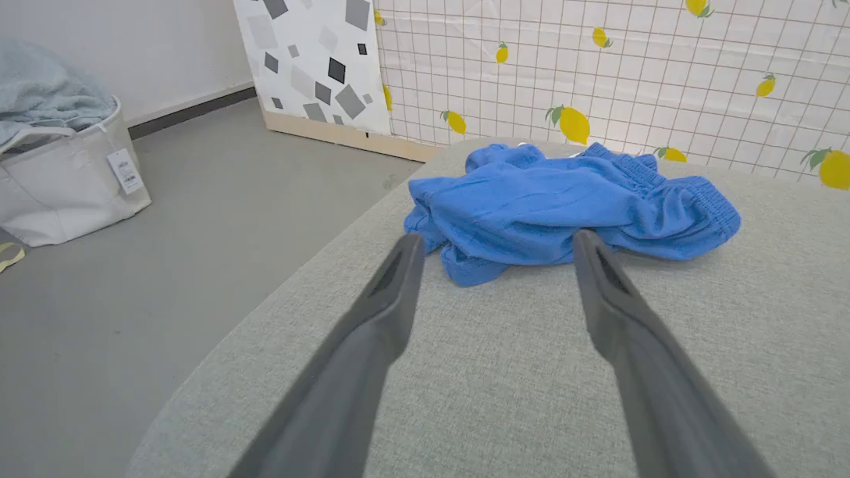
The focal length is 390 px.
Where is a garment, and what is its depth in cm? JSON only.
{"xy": [562, 207], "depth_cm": 27.5}
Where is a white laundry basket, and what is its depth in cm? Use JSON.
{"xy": [55, 169], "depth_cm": 85.3}
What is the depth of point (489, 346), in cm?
24.5
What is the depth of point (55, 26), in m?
1.124
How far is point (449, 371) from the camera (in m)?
0.232
